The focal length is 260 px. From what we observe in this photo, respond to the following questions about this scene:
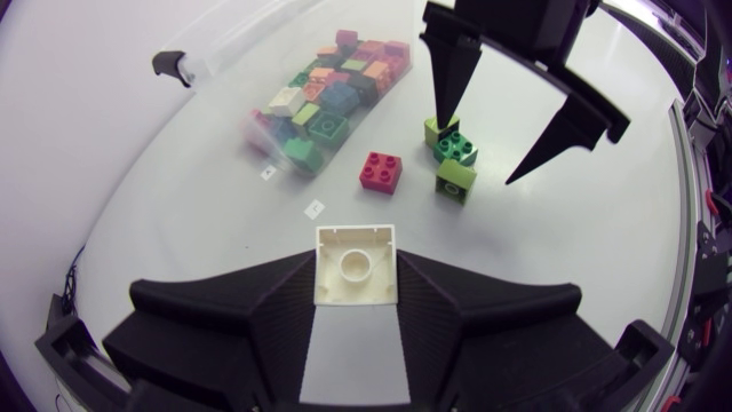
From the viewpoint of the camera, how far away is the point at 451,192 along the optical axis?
0.219m

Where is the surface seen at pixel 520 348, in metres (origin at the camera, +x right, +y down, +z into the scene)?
(0.030, 0.030, 0.033)

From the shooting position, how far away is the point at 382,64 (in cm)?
27.0

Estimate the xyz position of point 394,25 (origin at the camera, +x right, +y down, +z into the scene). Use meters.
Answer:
(0.043, -0.180, 0.248)

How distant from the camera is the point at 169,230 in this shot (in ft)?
0.972

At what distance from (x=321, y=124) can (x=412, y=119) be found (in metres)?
0.108

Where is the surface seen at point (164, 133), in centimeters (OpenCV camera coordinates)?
(-41.4, -11.6, 44.3)

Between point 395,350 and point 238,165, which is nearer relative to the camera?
point 395,350

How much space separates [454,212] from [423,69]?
0.216m

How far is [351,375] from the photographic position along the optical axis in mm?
170

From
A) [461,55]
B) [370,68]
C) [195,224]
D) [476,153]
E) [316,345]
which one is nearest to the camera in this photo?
[461,55]

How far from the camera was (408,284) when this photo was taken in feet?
0.261

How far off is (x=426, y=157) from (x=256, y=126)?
0.538 feet

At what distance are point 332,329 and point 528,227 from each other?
19.4 centimetres

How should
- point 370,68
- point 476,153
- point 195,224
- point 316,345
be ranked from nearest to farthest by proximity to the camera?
point 316,345
point 476,153
point 370,68
point 195,224

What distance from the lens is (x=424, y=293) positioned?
0.063 m

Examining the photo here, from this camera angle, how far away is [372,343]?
18.1 cm

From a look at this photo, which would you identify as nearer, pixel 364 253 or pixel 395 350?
pixel 364 253

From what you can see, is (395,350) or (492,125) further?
(492,125)

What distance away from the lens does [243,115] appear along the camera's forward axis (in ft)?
0.556

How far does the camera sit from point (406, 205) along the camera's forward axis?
235 millimetres

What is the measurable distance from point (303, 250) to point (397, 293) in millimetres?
159

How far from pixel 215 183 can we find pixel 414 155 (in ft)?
0.842
